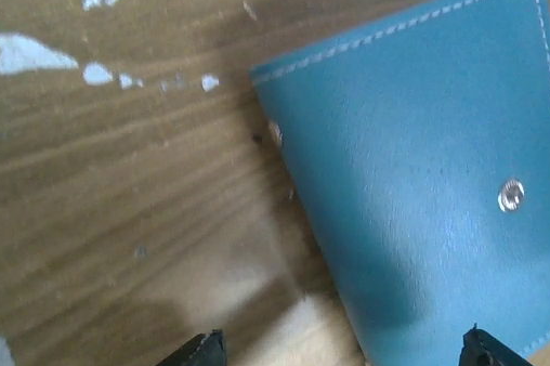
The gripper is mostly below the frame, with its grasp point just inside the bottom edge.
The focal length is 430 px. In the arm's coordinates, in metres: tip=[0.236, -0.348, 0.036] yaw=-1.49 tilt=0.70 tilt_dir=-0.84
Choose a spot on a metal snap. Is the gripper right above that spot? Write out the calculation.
Metal snap: pixel (511, 194)
Going straight down, the gripper lands at: (289, 328)
Offset right in the image ≈ 0.050 m
Offset up in the image ≈ 0.036 m
Image right, in the arm's axes = (cos(yaw), sin(yaw)) = (cos(-1.49), sin(-1.49)) = (0.081, -0.997)
Image up, in the arm's axes = (-sin(yaw), cos(yaw)) = (0.997, 0.081)
Move = offset right × image right + offset up × image up = 0.050 × (0.081, -0.997) + 0.036 × (0.997, 0.081) = (0.040, -0.047) m
New position = tip + move = (0.236, -0.348) + (0.040, -0.047) = (0.276, -0.395) m
Length of the move = √(0.040² + (-0.047)²) = 0.062 m
Lined up (within 0.02 m)? 0.062 ≥ 0.02, so no
